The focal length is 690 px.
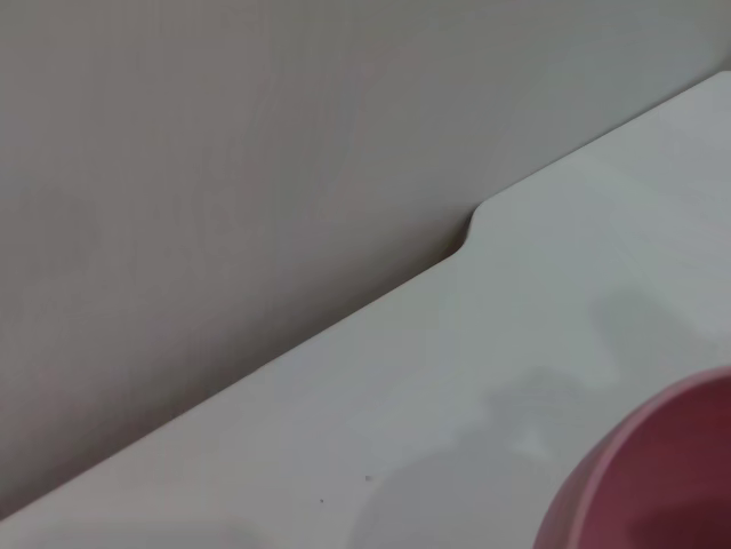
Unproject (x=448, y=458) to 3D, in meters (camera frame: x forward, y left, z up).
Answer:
(0.328, -0.043, -0.085)

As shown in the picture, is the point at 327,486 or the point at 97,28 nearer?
the point at 97,28

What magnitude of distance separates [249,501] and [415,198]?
0.19 m

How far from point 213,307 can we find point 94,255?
80mm

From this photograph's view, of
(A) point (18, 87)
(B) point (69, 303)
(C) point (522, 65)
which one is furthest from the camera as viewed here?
(C) point (522, 65)

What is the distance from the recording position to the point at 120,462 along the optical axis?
31.0 cm

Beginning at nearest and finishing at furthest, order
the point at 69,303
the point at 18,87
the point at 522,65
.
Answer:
the point at 18,87, the point at 69,303, the point at 522,65

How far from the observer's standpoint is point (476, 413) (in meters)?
0.35

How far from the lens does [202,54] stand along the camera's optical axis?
9.48 inches

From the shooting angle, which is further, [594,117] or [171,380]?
[594,117]

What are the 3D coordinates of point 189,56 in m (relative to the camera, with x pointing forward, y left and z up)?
(0.237, 0.057, 0.075)

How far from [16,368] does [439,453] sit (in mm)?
186

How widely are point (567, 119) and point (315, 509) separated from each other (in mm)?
315

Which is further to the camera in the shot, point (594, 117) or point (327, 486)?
point (594, 117)

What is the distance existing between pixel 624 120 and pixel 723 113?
0.331ft

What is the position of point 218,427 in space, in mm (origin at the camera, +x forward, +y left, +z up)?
(326, 65, -70)

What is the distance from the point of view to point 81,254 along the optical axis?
0.848 feet

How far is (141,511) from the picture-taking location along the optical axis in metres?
0.29

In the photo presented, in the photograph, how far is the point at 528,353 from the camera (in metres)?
0.38

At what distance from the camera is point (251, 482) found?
30.9 cm

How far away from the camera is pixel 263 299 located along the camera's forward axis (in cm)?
35.9

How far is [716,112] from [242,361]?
17.79 inches

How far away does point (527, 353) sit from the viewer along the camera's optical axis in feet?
1.24
